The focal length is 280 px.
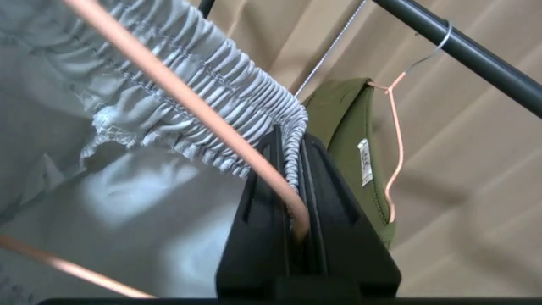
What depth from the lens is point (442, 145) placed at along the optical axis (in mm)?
462

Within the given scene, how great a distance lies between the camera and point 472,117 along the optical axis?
1.393 ft

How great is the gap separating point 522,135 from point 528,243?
19.5 centimetres

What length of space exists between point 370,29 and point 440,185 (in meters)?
0.301

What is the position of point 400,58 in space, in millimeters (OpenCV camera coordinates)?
(215, -157, 443)

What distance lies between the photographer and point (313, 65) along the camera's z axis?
20.65 inches

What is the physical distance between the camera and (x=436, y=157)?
0.473 m

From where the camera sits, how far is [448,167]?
0.470 metres

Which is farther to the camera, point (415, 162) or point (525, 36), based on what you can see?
point (415, 162)

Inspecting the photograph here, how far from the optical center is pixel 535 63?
365mm

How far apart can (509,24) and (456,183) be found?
0.827ft

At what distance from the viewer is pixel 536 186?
0.420 m

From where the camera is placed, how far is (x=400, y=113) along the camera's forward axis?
47.6 cm

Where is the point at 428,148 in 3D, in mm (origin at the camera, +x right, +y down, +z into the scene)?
(278, -10, 475)

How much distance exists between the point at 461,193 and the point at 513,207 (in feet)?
0.243

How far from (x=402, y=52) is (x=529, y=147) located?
23.6 centimetres

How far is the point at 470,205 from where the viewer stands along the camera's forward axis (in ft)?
1.564

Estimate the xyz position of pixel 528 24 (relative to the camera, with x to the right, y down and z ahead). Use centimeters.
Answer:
(33.8, -17.0, 35.2)

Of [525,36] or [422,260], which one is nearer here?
[525,36]

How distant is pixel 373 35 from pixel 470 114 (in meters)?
0.199
